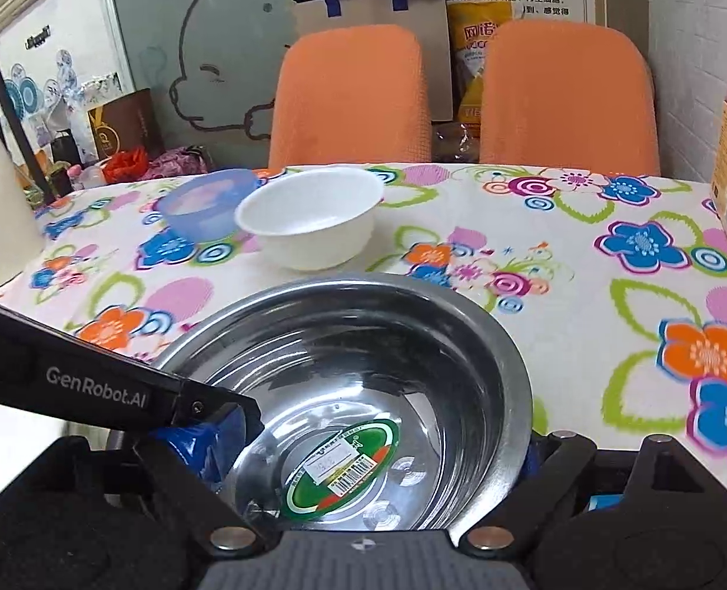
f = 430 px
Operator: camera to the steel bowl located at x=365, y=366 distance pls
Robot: 17.4 cm
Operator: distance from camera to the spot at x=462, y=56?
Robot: 108.2 cm
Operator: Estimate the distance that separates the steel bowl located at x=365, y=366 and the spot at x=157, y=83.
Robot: 187.0 cm
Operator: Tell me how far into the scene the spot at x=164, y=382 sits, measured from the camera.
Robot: 10.3 cm
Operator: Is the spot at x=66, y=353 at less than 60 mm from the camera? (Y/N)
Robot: N
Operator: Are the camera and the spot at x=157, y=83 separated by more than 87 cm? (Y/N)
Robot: Y
